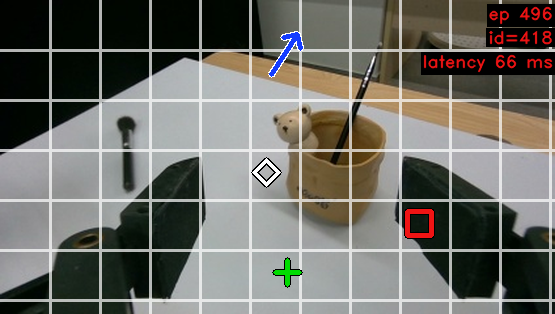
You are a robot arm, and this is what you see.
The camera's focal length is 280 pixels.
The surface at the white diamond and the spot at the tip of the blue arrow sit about 144 centimeters from each other.
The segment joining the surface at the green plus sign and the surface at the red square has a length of 16 centimeters.
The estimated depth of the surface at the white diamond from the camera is 32 centimeters.
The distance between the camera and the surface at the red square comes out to 9 centimeters.
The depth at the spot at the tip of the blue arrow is 157 centimeters.
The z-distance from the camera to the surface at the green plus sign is 23 centimeters.
